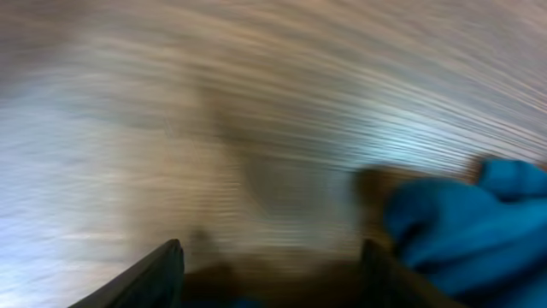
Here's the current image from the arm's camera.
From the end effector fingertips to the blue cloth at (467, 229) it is 10.8 cm.
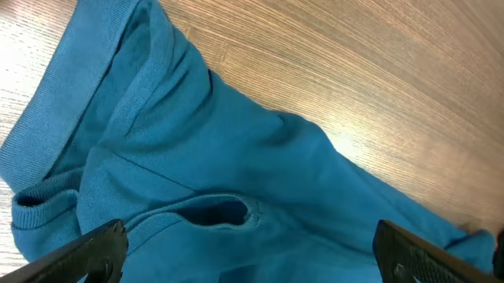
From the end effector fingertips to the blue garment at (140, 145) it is 13.1 cm.
